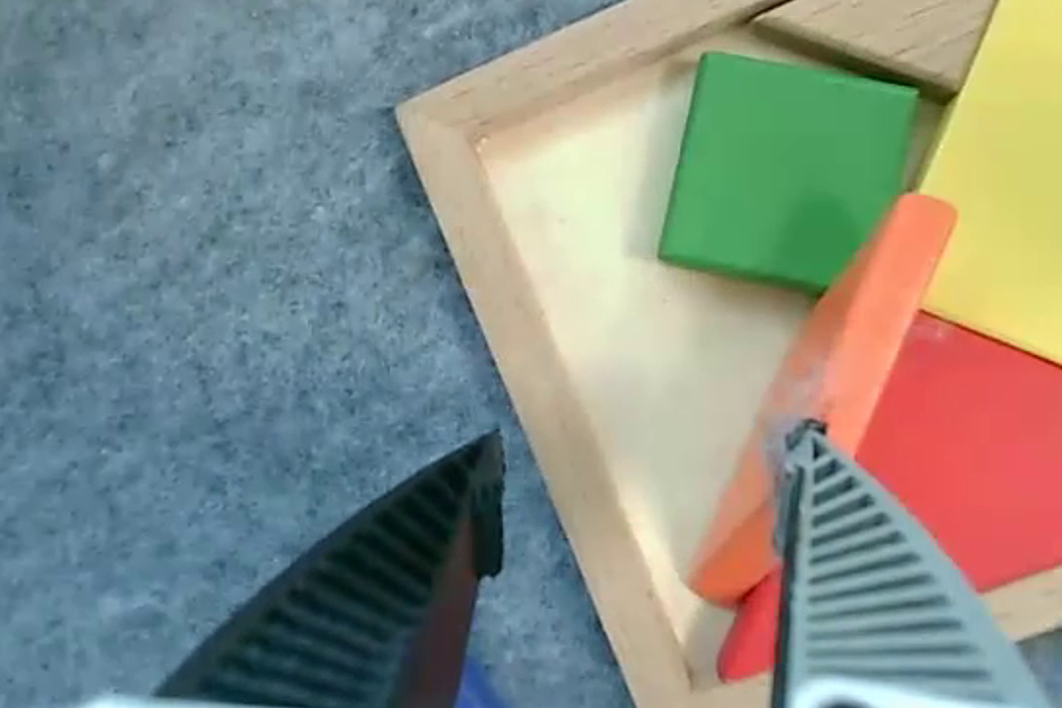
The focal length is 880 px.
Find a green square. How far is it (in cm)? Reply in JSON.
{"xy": [792, 164], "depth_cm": 14.1}
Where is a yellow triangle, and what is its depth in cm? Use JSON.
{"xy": [1051, 158], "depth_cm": 13.6}
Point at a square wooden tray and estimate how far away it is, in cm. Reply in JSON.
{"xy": [636, 359], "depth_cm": 15.2}
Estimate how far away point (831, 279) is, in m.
0.140
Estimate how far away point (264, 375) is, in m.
0.163
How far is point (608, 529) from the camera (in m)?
0.148
